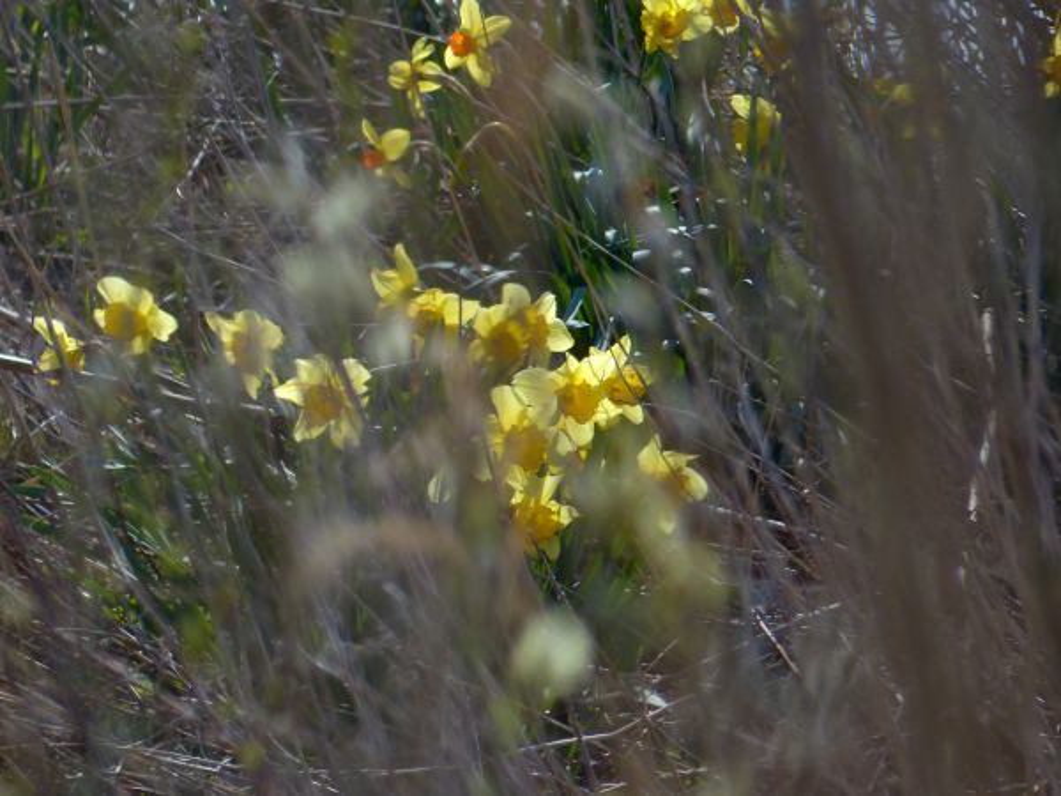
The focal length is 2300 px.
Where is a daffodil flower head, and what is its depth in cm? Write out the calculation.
Position in the image: (519, 329)
Edge pixels: (471, 345), (559, 319)
Apparent size = √((559 − 471)² + (345 − 319)²) = 92 px
Actual size ≈ 7.5 cm
Distance from the camera = focal length × actual size / apparent size = 2300 × 7.5 / 92 = 187.5 cm
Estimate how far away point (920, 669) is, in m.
1.151
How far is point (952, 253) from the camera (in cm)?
122.4
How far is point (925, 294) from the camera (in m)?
1.193
